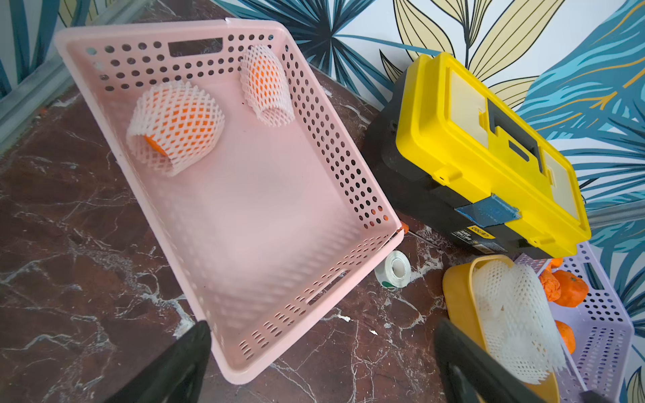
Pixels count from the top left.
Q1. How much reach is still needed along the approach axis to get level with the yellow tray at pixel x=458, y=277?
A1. 23.1 cm

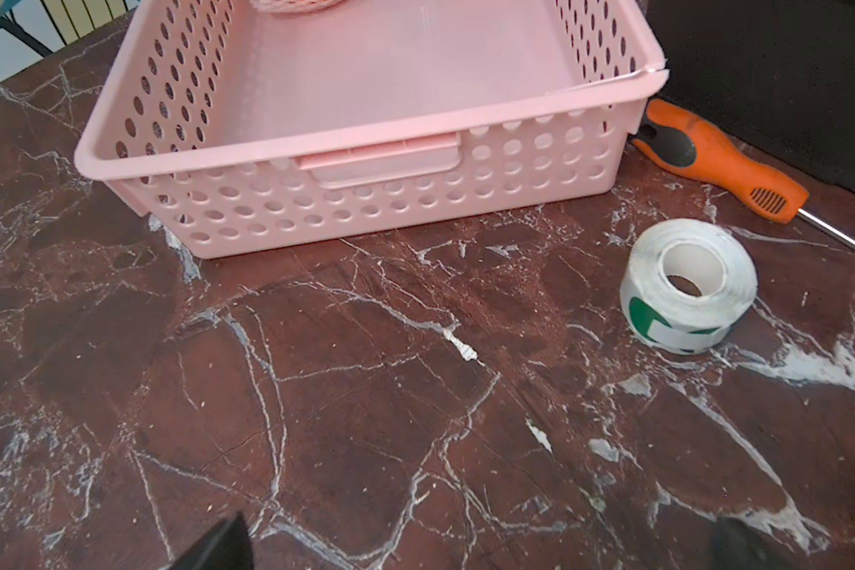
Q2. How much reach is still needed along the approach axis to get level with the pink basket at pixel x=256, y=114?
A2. 28.1 cm

